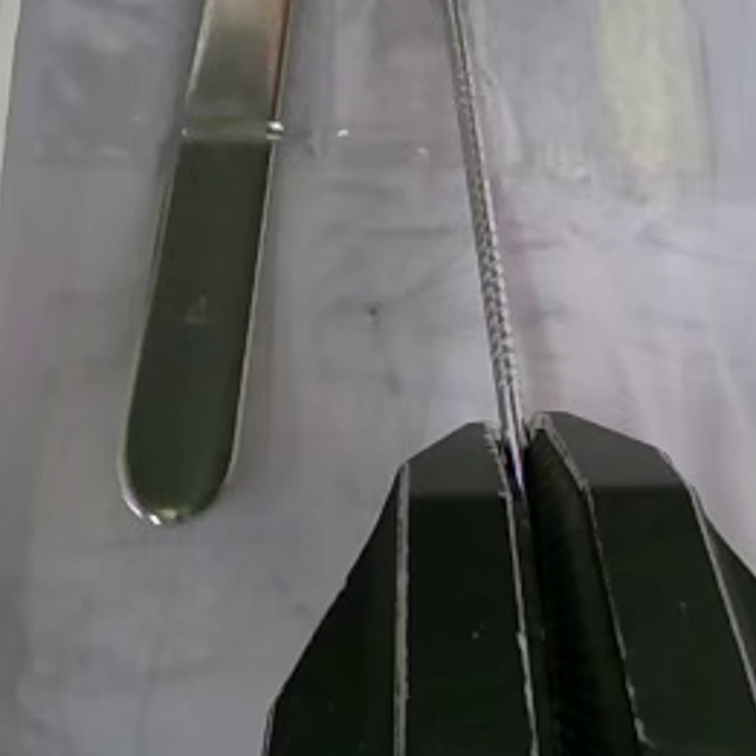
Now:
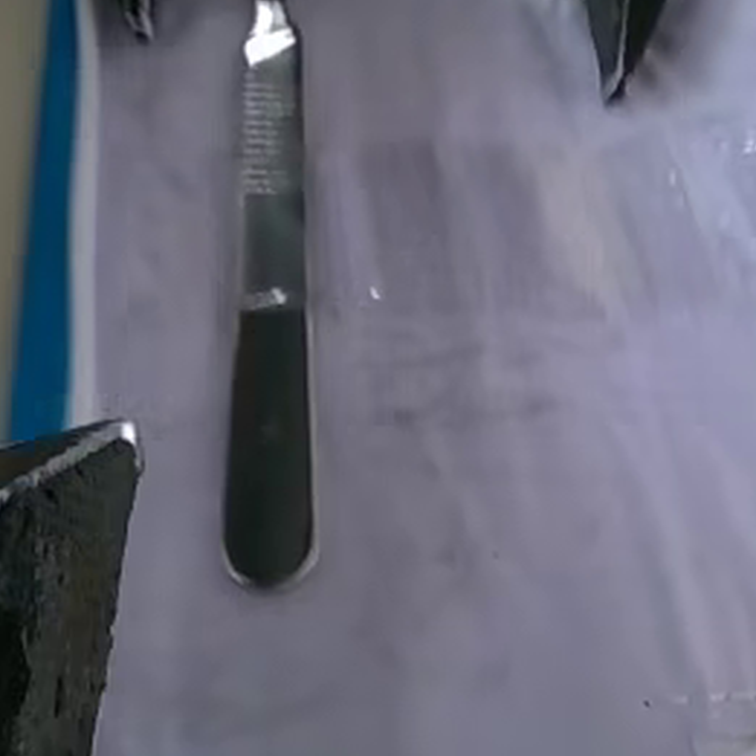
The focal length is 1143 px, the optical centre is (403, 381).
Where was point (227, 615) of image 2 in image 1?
[117, 544]
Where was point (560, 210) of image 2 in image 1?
[619, 47]
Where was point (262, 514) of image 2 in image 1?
[175, 420]
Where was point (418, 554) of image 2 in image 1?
[355, 494]
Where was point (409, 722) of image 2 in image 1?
hidden
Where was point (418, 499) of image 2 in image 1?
[368, 422]
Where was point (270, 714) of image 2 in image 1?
[148, 673]
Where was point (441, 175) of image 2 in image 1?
out of view
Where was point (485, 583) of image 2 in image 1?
hidden
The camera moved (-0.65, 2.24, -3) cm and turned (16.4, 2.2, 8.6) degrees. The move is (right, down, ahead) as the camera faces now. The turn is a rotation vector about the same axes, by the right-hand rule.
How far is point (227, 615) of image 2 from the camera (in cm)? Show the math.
In image 1: (117, 544)
Lens distortion: small
With the camera's turn undone = (117, 544) rotated by (-16.4, -2.2, -8.6) degrees = (97, 956)
Parallax in y = 956 − 615 = 341 px
Pixels from centre = 956 − 381 = 575 px
Depth = (focal length × move down − pixels from centre × move ahead) ÷ parallax = (1143 × 2.24 − 575 × (-3)) ÷ 341 = (2560.32 − (-1725)) ÷ 341 = 4285.32 ÷ 341 = 12.6 cm
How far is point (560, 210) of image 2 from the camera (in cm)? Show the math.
In image 1: (619, 47)
Lens distortion: small
With the camera's turn undone = (619, 47) rotated by (-16.4, -2.2, -8.6) degrees = (540, 359)
Parallax in y = 359 − 210 = 149 px
Pixels from centre = 359 − 381 = -22 px
Depth = (focal length × move down − pixels from centre × move ahead) ÷ parallax = (1143 × 2.24 − (-22) × (-3)) ÷ 149 = (2560.32 − 66) ÷ 149 = 2494.32 ÷ 149 = 16.7 cm
